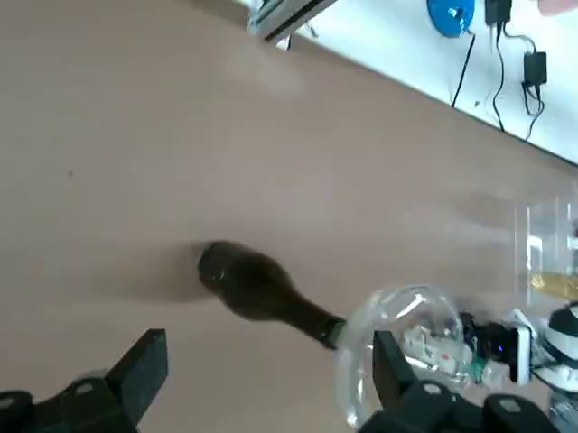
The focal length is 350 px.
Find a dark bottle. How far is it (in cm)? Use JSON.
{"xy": [249, 281], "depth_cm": 40.1}
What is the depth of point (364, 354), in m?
0.240
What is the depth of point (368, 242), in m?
0.695
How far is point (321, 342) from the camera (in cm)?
31.0
